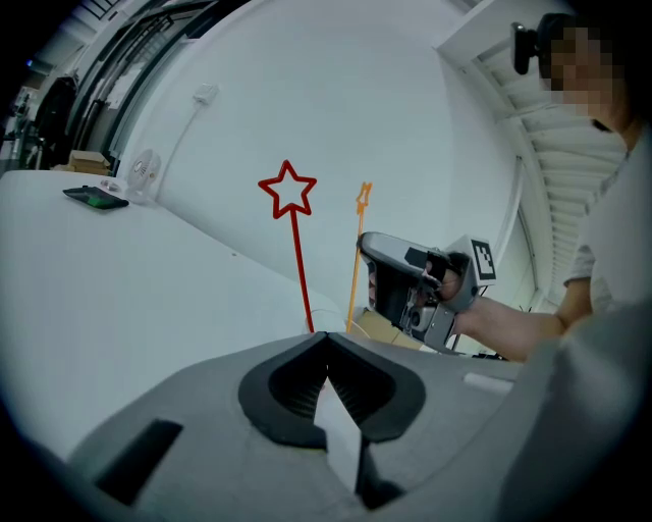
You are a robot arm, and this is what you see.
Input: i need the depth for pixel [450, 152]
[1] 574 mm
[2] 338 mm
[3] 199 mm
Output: [1]
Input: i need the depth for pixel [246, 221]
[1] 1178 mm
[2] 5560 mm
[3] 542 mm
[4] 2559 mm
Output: [3]
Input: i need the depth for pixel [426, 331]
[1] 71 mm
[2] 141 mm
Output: [2]
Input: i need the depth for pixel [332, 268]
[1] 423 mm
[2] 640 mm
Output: [2]
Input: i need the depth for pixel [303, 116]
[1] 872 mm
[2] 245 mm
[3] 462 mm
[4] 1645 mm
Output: [3]
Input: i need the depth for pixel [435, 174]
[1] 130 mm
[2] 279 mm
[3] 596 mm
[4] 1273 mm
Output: [3]
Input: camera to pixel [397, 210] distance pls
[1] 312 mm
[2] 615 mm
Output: [2]
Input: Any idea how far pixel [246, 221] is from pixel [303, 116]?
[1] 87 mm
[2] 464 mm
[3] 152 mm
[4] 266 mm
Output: [2]
